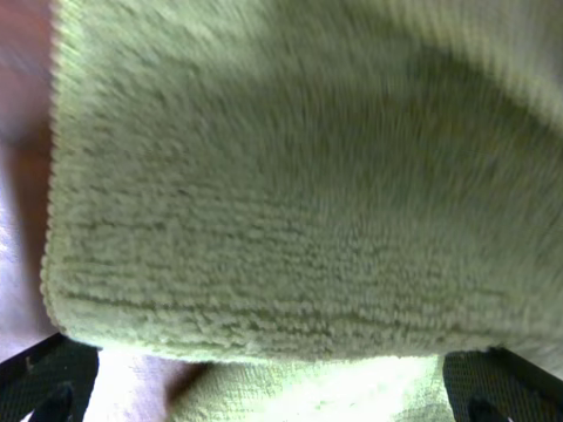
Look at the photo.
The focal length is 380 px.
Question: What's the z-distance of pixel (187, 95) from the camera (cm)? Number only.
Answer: 7.9

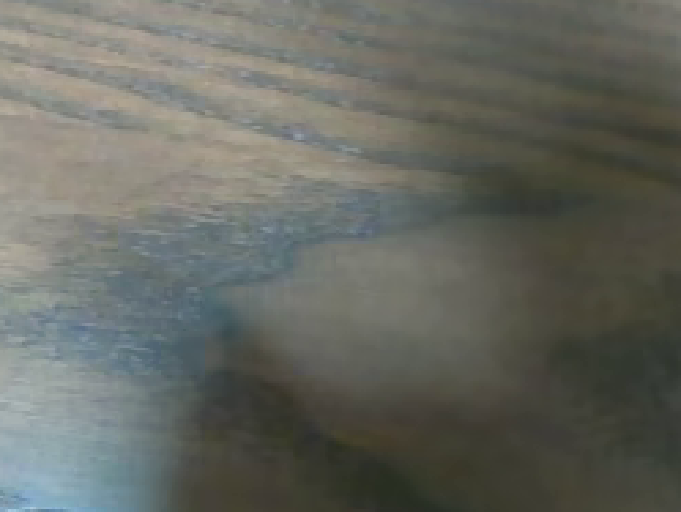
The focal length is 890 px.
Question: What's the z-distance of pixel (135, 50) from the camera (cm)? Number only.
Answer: 18.5

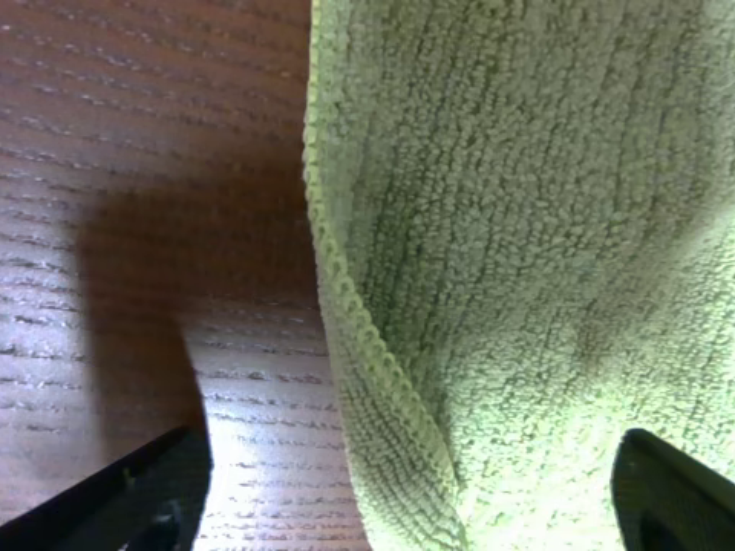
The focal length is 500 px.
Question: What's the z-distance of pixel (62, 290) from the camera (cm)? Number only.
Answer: 8.5

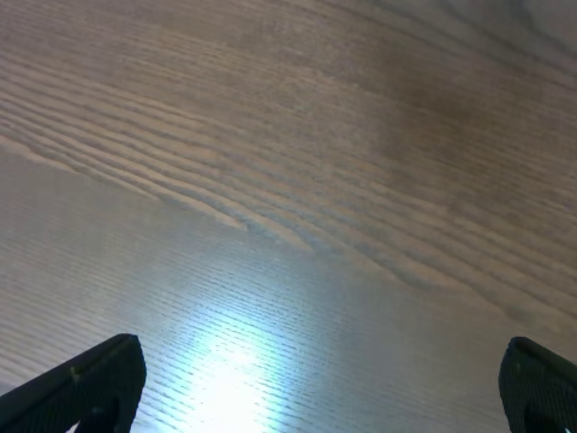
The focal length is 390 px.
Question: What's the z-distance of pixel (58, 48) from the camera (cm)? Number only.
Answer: 34.9

